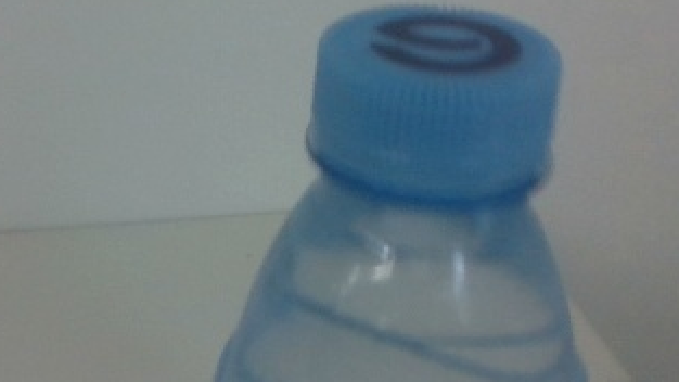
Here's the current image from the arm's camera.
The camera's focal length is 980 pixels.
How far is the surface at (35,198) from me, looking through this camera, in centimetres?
~37.7 centimetres
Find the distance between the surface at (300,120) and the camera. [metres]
~0.391 metres
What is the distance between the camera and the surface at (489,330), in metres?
~0.355 metres
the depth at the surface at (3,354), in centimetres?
~31.8 centimetres
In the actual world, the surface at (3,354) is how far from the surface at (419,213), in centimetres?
~18.1 centimetres
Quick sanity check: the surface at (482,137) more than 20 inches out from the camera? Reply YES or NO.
NO
